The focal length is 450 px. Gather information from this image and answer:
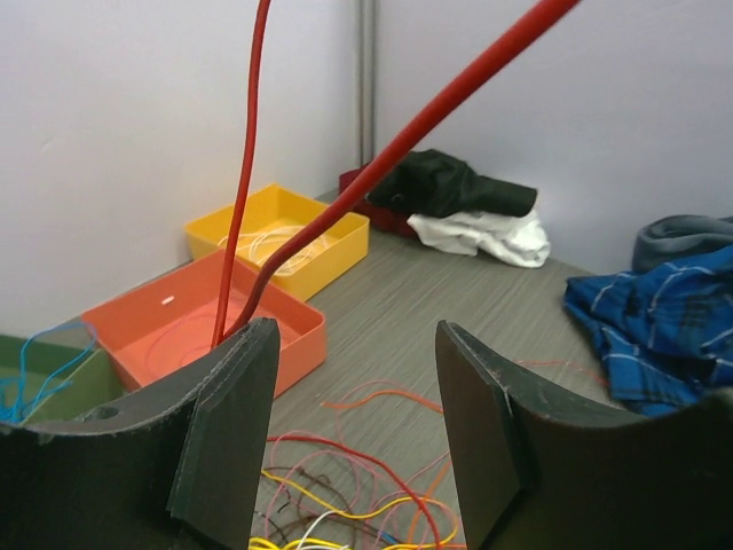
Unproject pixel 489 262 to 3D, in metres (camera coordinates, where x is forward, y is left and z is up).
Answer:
(0.674, -0.183, 0.022)

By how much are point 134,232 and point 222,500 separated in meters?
0.59

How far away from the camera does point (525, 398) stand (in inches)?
3.20

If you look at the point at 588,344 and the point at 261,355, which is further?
the point at 588,344

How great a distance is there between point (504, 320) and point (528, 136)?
297 millimetres

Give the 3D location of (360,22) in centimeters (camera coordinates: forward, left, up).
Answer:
(74.7, 1.2, 42.7)

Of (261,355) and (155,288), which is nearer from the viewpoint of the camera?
(261,355)

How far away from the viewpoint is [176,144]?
1.947 ft

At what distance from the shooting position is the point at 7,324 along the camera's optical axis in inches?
20.29

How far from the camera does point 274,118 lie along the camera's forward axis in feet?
2.30

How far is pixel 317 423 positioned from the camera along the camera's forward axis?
17.45 inches

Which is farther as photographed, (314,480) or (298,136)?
(298,136)

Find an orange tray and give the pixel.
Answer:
(286, 344)

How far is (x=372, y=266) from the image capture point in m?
0.67

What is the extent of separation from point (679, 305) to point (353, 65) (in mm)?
622

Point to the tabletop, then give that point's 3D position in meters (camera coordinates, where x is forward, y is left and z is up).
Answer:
(388, 300), at (0.601, -0.028, -0.031)

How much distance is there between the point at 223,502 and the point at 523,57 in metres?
0.70

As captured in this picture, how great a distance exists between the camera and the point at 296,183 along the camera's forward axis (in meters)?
0.79

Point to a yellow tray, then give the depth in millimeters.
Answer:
(337, 246), 611 millimeters

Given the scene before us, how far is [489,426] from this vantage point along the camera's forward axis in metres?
0.09
